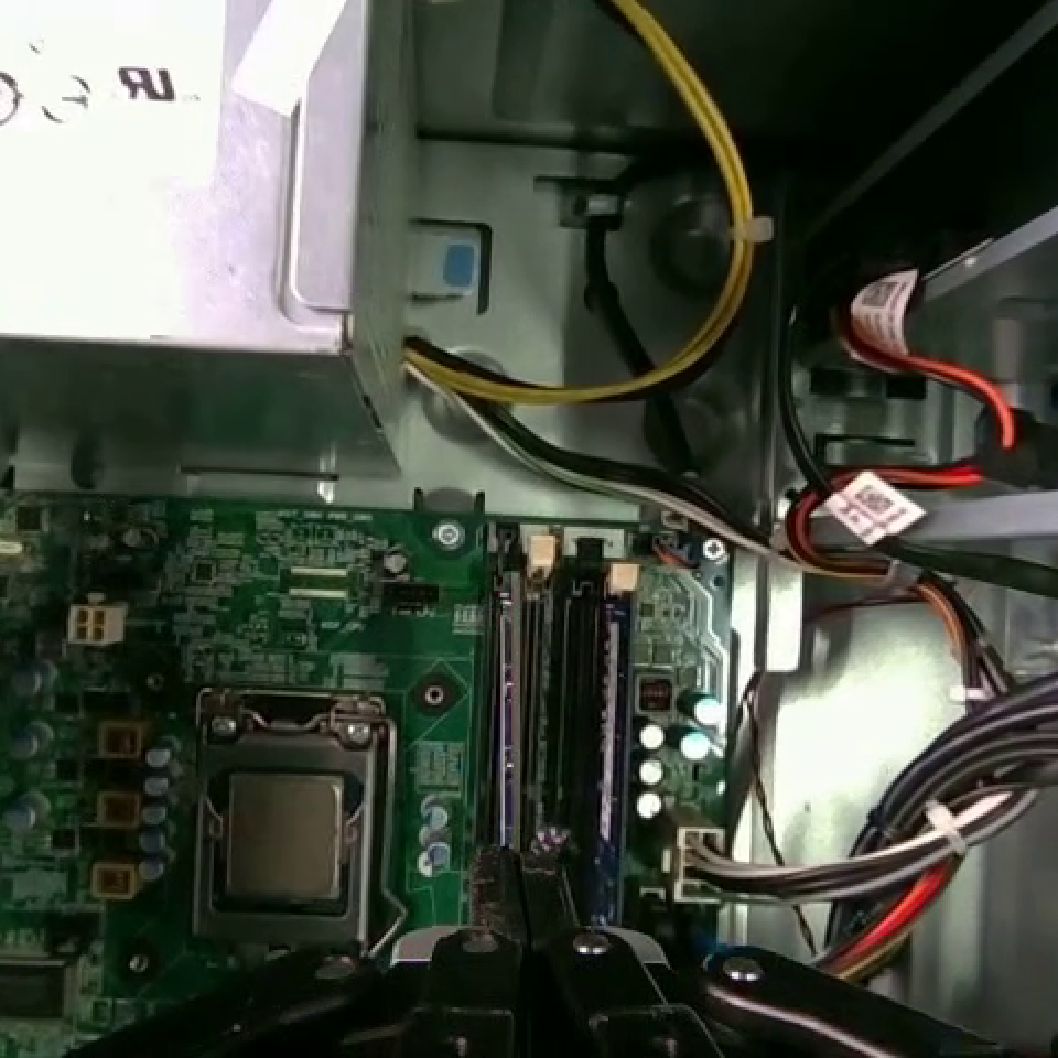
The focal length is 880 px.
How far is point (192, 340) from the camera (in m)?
0.096
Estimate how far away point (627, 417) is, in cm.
25.1
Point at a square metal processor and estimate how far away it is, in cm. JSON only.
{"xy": [283, 816], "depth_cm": 22.8}
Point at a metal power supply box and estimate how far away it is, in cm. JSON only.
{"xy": [106, 225], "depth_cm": 9.6}
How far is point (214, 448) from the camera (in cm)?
19.4
